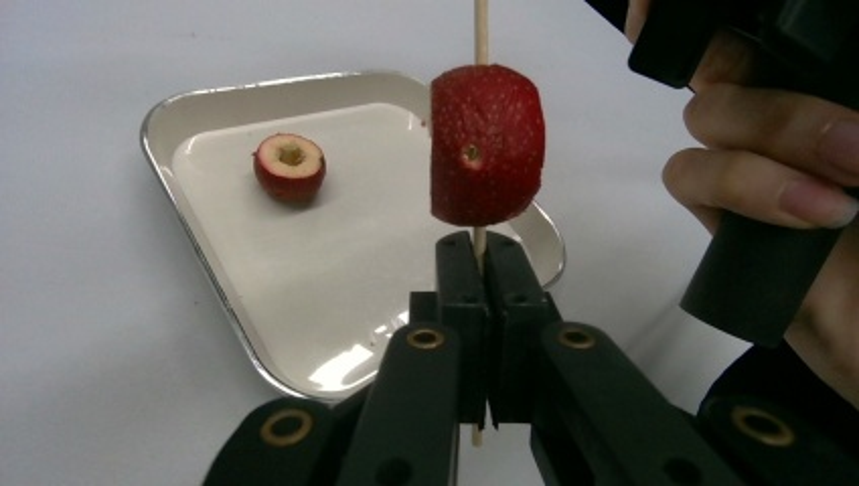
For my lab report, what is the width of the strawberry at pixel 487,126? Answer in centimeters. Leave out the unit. 2.1
